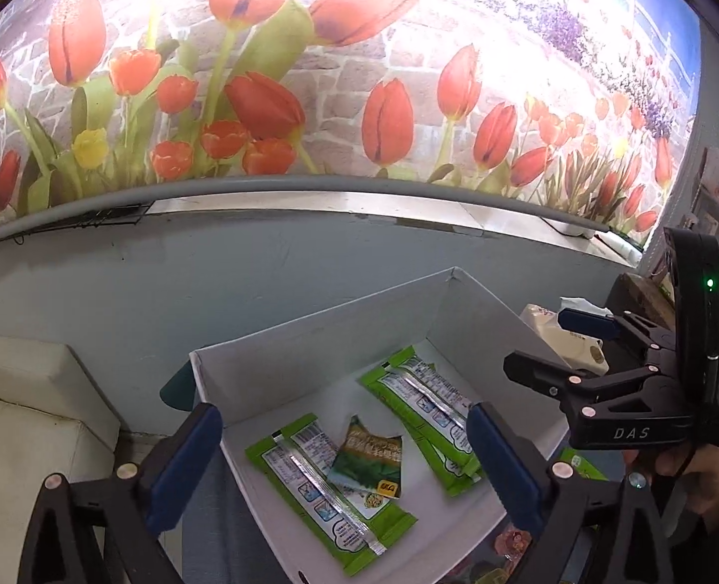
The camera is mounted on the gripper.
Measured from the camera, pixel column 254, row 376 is 23.9 centimeters away.
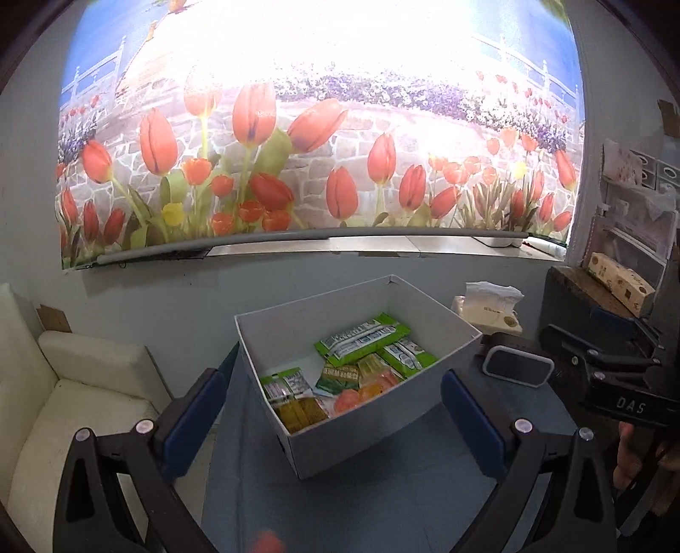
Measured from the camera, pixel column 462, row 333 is 35.2 centimeters away.
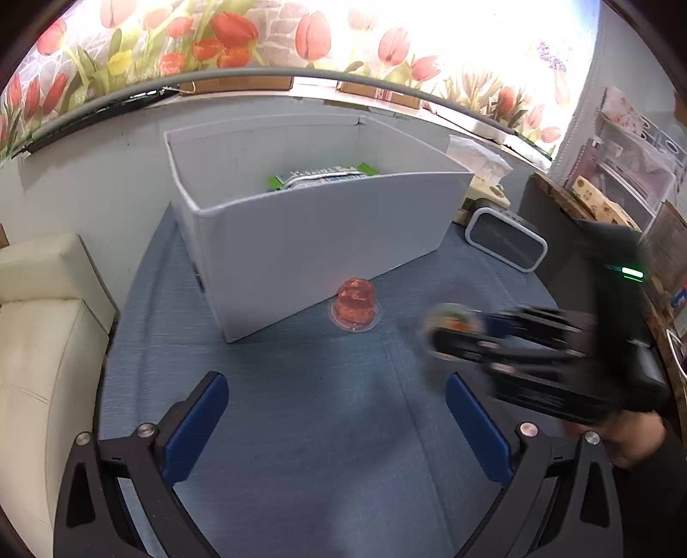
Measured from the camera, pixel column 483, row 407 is 7.8 centimeters away.
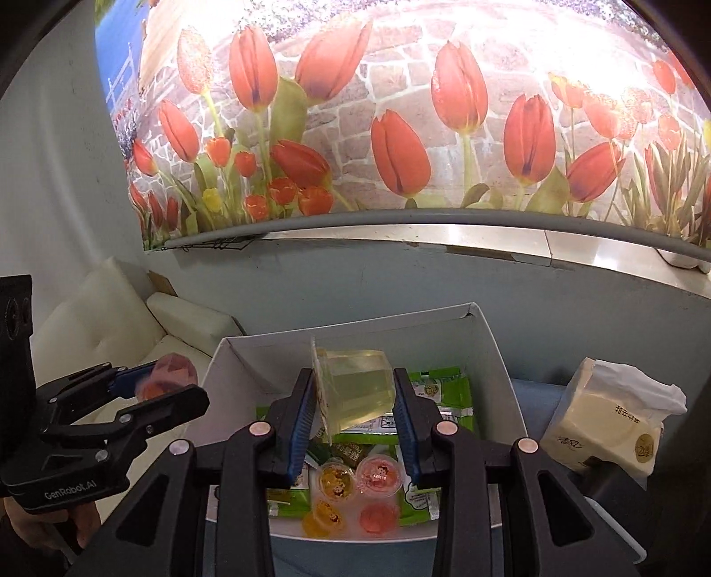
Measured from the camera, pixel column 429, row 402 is 9.4 centimeters away.
